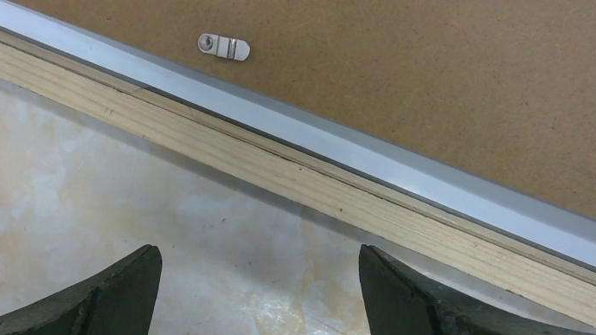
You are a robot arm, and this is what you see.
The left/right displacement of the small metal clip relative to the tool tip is 1.2 centimeters to the left.
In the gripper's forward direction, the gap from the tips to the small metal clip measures 7.0 centimeters.
